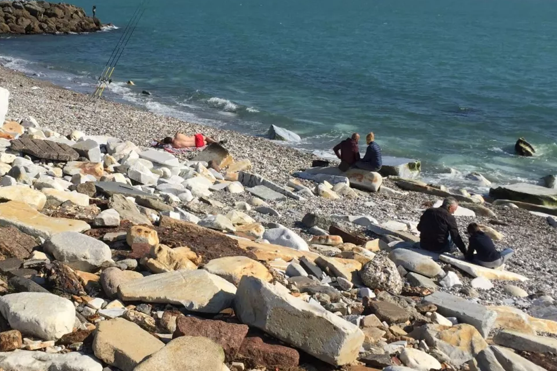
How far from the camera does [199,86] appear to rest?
28.3 metres

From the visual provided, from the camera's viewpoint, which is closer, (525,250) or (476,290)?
(476,290)

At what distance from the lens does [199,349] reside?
4.05m

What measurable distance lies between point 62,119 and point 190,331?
12697mm

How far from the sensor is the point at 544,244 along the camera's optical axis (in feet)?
36.5

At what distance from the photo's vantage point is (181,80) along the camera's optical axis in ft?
97.3

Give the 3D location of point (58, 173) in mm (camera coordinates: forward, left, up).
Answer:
(8977, 3169, 167)

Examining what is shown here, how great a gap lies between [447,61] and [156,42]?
21.1 metres

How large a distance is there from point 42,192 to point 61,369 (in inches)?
138

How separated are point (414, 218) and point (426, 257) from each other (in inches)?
133

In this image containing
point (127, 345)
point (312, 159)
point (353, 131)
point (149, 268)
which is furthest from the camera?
point (353, 131)

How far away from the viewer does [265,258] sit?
265 inches

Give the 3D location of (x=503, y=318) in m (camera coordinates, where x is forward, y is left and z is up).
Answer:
(6.68, -2.22, -1.31)

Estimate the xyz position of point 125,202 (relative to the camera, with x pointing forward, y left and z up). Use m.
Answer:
(7.68, 1.86, -0.20)

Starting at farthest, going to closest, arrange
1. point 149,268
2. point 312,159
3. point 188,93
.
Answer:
point 188,93, point 312,159, point 149,268

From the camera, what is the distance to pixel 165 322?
186 inches

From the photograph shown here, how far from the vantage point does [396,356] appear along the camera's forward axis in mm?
4961

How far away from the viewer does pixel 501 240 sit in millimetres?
11006

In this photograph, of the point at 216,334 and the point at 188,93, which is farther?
the point at 188,93

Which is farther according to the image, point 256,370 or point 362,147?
point 362,147

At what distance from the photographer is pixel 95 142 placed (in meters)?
11.3

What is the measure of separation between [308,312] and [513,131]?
19.2 m

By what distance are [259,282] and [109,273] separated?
4.24ft
